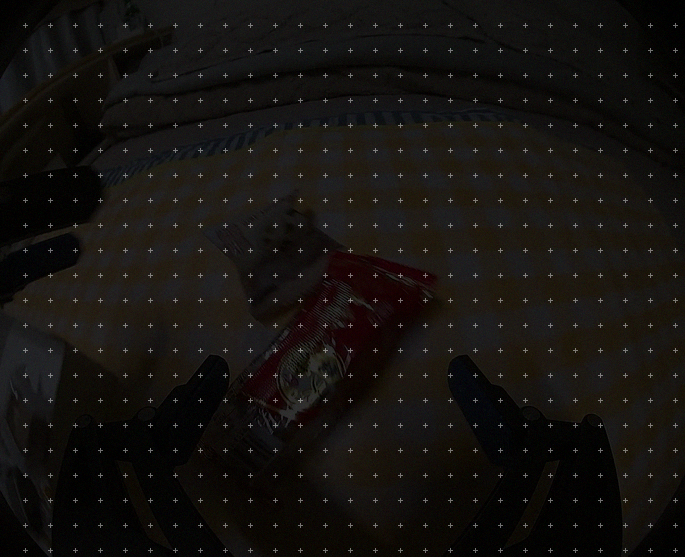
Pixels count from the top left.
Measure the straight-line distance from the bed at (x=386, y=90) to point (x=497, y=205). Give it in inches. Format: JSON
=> {"result_in": 13.3}
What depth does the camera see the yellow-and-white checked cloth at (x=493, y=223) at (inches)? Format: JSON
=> {"result_in": 6.0}
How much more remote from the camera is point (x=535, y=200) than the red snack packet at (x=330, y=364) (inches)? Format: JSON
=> {"result_in": 2.2}
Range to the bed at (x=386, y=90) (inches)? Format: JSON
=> {"result_in": 14.2}
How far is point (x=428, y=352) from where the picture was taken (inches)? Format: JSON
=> {"result_in": 4.6}
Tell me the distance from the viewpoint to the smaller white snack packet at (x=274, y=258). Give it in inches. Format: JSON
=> {"result_in": 5.2}
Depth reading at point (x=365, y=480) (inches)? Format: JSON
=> {"result_in": 3.5}
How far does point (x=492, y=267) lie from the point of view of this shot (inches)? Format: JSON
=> {"result_in": 5.3}
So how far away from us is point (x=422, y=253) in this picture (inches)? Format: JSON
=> {"result_in": 5.8}
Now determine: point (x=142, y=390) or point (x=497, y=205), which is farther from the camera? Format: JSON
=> {"result": "point (x=497, y=205)"}
